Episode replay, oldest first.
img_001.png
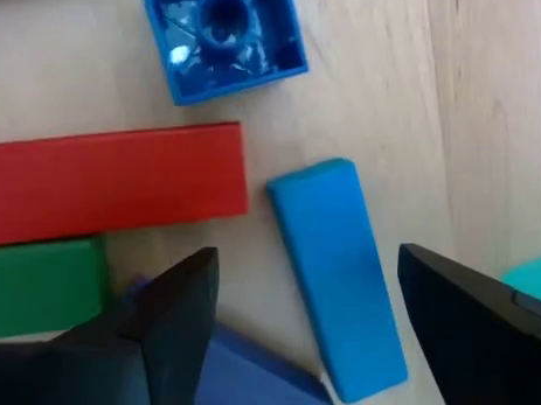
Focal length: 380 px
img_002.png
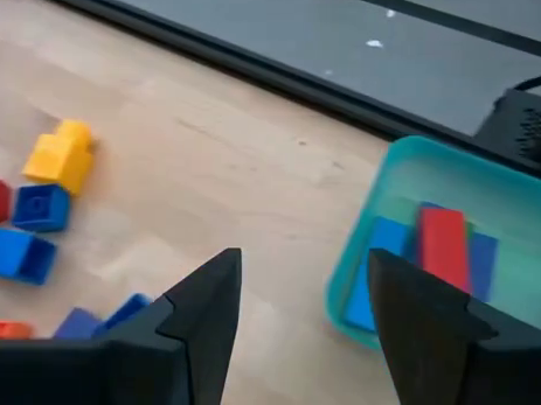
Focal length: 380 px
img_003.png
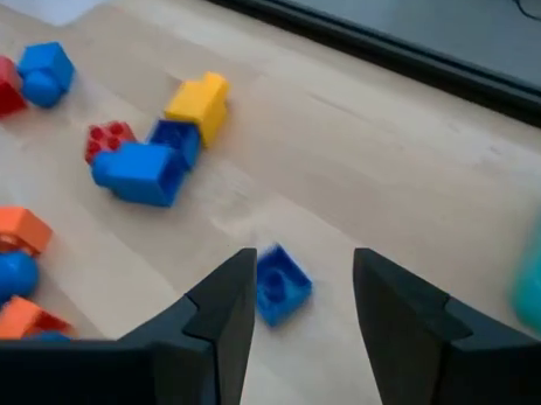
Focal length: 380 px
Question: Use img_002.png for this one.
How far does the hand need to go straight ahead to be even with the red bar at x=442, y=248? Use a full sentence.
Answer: The along-axis distance from the fingertips to the red bar at x=442, y=248 works out to 10.7 cm.

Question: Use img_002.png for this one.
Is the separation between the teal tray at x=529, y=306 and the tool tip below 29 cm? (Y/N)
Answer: Y

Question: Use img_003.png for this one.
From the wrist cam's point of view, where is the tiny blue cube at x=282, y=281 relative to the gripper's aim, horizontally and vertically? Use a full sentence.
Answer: The sideways and vertical offset from the gripper's axis to the tiny blue cube at x=282, y=281 is 0.3 cm to the left and 6.2 cm down.

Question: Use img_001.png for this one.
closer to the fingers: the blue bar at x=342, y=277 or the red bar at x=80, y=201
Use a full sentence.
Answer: Of the two candidates, the blue bar at x=342, y=277 and the red bar at x=80, y=201, the one nearest the TCP is the blue bar.

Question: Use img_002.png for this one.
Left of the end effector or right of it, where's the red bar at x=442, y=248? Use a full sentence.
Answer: Relative to the end effector, the red bar at x=442, y=248 falls on the right.

